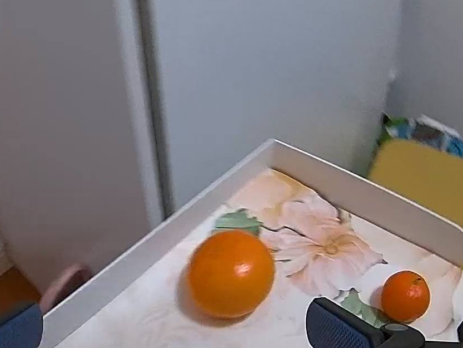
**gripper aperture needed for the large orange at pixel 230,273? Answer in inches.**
Approximately 2.3 in

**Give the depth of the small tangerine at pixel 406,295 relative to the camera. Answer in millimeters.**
Approximately 246 mm

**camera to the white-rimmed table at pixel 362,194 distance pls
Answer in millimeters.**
Approximately 325 mm

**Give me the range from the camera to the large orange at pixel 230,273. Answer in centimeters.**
Approximately 25.9 cm

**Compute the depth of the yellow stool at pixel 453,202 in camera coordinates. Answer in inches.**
Approximately 31.3 in

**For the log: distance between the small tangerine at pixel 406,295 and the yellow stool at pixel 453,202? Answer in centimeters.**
Approximately 73.5 cm

